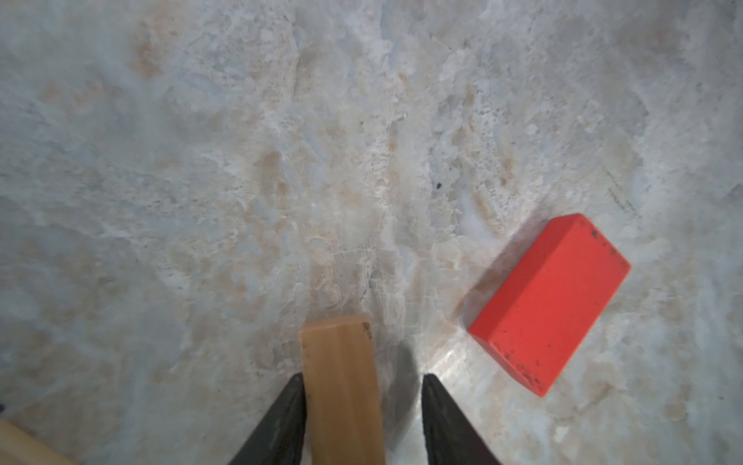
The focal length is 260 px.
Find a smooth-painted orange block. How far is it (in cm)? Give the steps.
Position in the image: (535, 322)
Opposite edges: (503, 367), (601, 234)
Apparent size = √((601 − 503)² + (367 − 234)²) = 165 px
Real size ≈ 6.2 cm
Distance from the camera = focal length × real size ÷ apparent size = 260 × 6.2 ÷ 165 = 9.8 cm
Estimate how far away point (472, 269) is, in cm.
11.0
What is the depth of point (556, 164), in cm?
11.8
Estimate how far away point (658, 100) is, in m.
0.13
